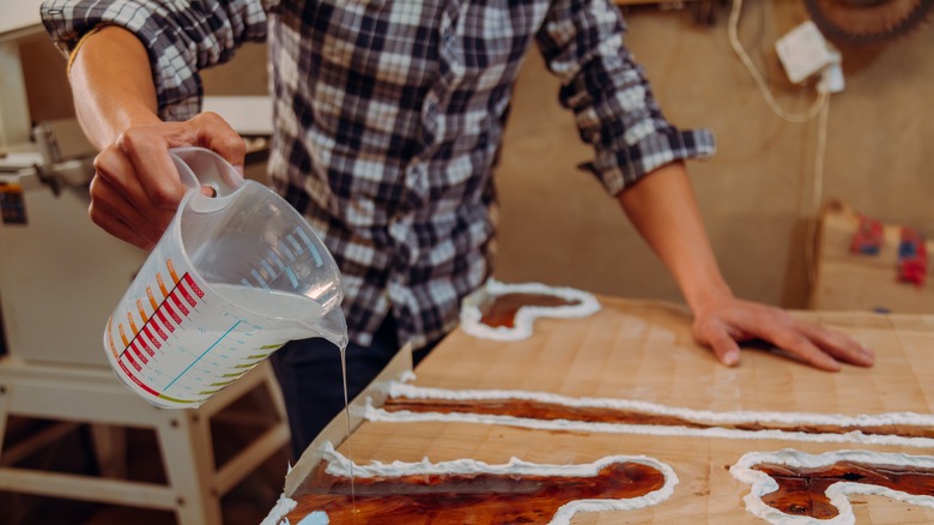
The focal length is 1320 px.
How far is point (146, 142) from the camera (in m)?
0.88
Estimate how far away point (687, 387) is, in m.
1.17
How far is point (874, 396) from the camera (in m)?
1.15
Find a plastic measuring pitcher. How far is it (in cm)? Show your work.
Pixel: (222, 289)
Edge pixels: (138, 392), (289, 205)
Apparent size = √((289 - 138)² + (392 - 205)²) = 240 px
True size ≈ 16.5 cm
Distance = focal length × true size / apparent size = 1320 × 16.5 / 240 = 90.8 cm
